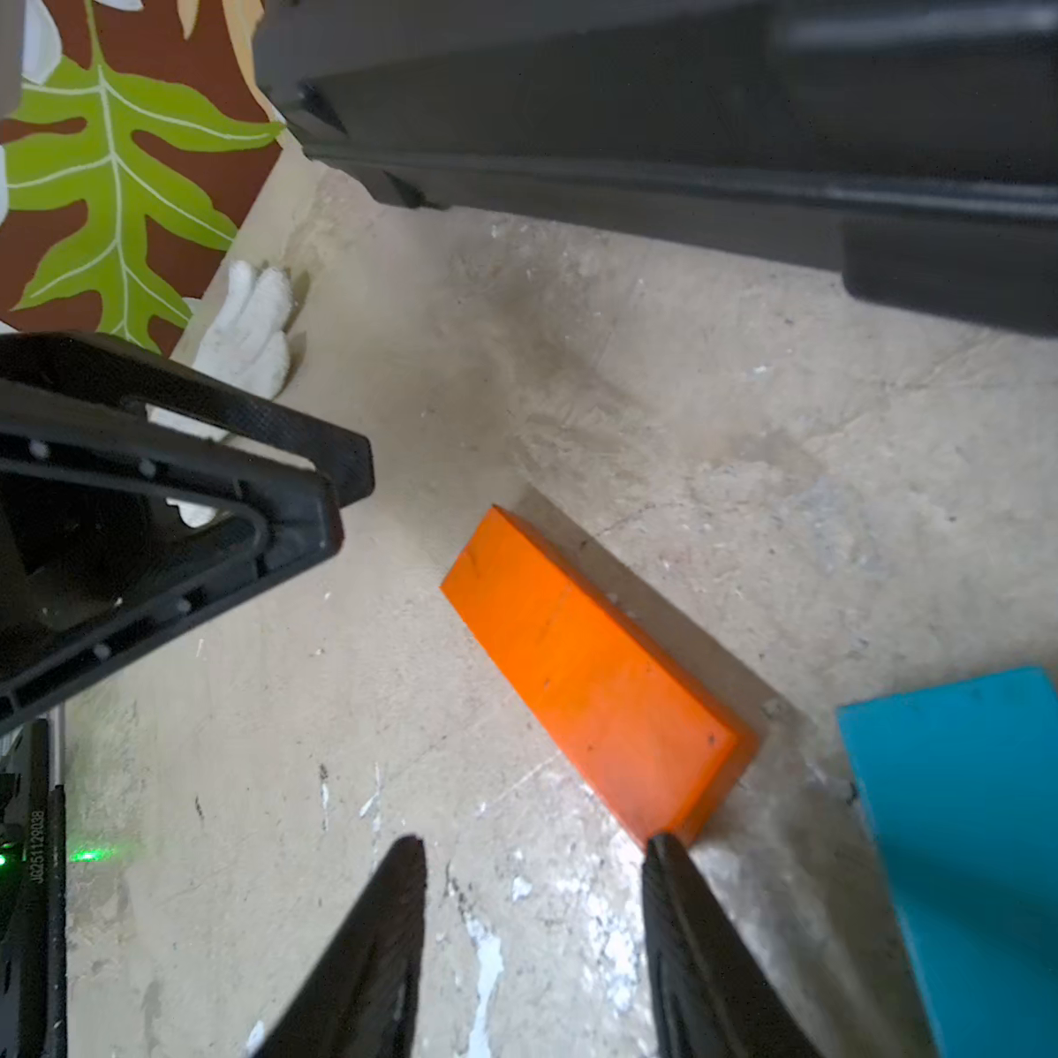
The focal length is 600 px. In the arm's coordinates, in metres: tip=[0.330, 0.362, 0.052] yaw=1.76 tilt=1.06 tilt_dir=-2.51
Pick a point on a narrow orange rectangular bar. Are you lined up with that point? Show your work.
Narrow orange rectangular bar: at (660, 748)
Spot straight below the gripper: (655, 861)
Offset right in the image ~ 0.011 m
Offset up in the image ~ 0.019 m
Image right, in the arm's axes = (cos(yaw), sin(yaw)) = (cos(1.76), sin(1.76)) = (-0.188, 0.982)
Image up, in the arm's axes = (-sin(yaw), cos(yaw)) = (-0.982, -0.188)
Move = offset right * image right + offset up * image up = 0.011 * (-0.188, 0.982) + 0.019 * (-0.982, -0.188) = (-0.021, 0.007) m
New position = tip + move = (0.330, 0.362) + (-0.021, 0.007) = (0.309, 0.369) m
Distance to move = sqrt((-0.021)**2 + 0.007**2) = 0.022 m
Lined up (within 0.02 m)? 0.022 >= 0.02, so no
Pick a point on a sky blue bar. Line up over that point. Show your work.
Sky blue bar: at (1048, 965)
Spot straight below the gripper: (655, 861)
Offset right in the image ~ 0.062 m
Offset up in the image ~ -0.009 m
Image right, in the arm's axes = (cos(yaw), sin(yaw)) = (cos(1.76), sin(1.76)) = (-0.188, 0.982)
Image up, in the arm's axes = (-sin(yaw), cos(yaw)) = (-0.982, -0.188)
Move = offset right * image right + offset up * image up = 0.062 * (-0.188, 0.982) + (-0.009) * (-0.982, -0.188) = (-0.003, 0.063) m
New position = tip + move = (0.330, 0.362) + (-0.003, 0.063) = (0.327, 0.425) m
Distance to move = sqrt((-0.003)**2 + 0.063**2) = 0.063 m
Already lined up (within 0.02 m)? 0.063 >= 0.02, so no
